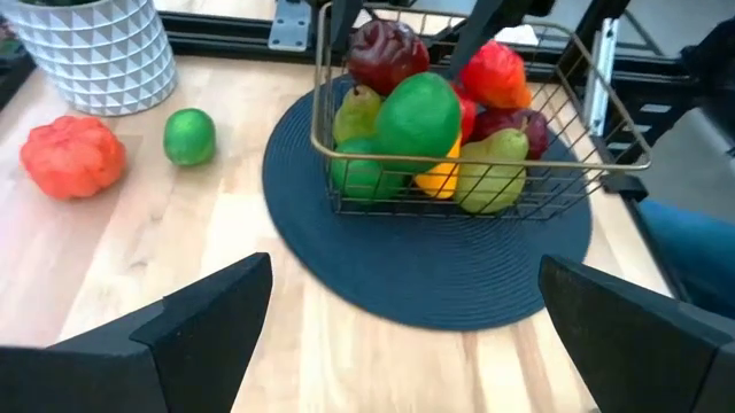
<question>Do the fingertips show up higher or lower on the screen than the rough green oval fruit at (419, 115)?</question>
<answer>In the camera image, the fingertips appear lower than the rough green oval fruit at (419, 115).</answer>
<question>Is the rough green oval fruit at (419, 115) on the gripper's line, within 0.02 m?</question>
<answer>No.</answer>
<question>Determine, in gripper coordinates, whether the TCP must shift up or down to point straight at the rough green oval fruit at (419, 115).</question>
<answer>In the tool frame, pointing straight at the rough green oval fruit at (419, 115) requires the gripper to move up.</answer>
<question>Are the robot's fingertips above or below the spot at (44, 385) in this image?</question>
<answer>In the image, the robot's fingertips are above the spot at (44, 385).</answer>
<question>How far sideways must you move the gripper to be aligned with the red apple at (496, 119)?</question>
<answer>Approximately 0.127 m to the right.</answer>
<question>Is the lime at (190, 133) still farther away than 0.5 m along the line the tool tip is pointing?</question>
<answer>No.</answer>
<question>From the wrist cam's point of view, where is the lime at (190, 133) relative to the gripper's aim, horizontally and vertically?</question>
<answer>That's 0.190 m to the left and 0.001 m up.</answer>
